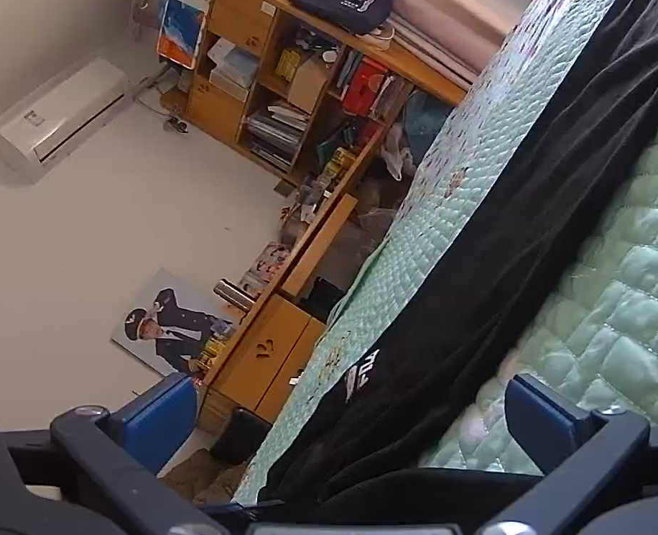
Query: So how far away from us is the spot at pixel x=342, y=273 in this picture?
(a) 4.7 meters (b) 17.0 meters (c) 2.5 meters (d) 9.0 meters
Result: (c) 2.5 meters
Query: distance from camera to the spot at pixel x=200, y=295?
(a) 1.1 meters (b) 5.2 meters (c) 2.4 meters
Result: (c) 2.4 meters
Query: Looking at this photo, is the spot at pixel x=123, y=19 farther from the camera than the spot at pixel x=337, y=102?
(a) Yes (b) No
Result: (a) Yes
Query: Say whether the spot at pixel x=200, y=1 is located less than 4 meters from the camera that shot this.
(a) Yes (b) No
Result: (a) Yes
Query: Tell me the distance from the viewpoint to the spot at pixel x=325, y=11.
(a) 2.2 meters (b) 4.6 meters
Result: (a) 2.2 meters
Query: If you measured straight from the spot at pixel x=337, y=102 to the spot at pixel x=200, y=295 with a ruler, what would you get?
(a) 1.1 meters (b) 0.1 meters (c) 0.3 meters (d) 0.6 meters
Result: (a) 1.1 meters
